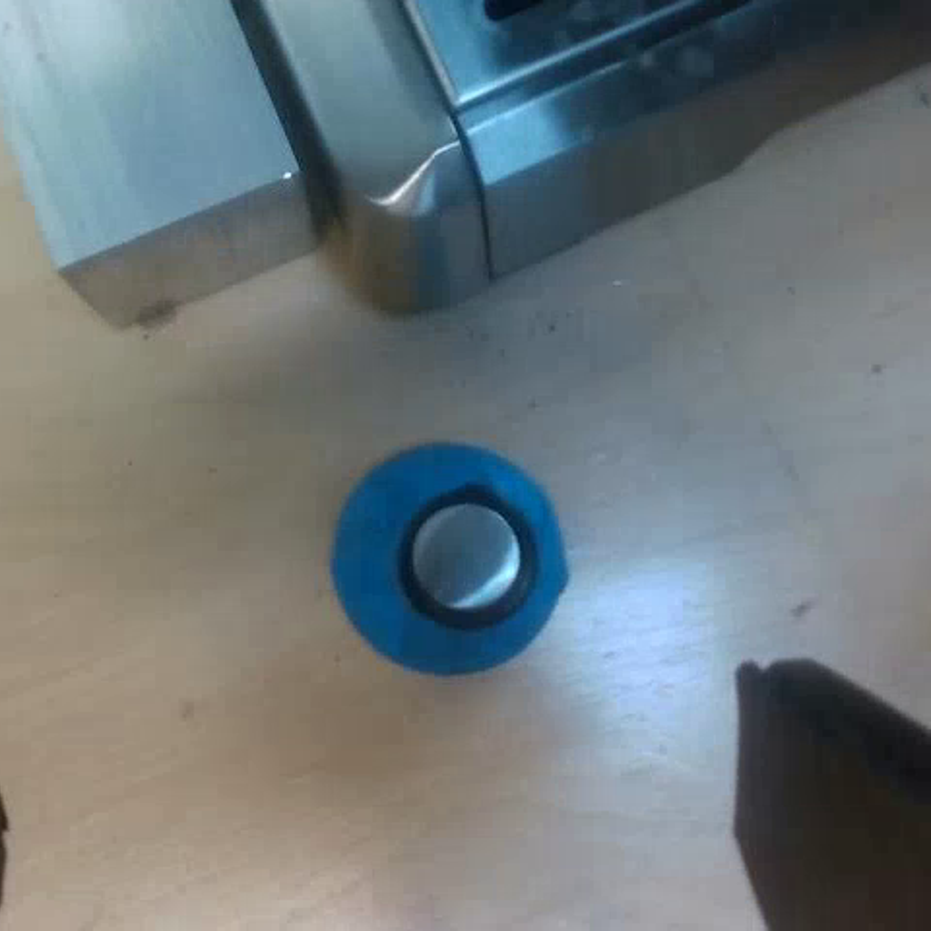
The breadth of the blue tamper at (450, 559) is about 2.0 inches.
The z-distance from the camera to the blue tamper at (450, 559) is 7.6 inches.
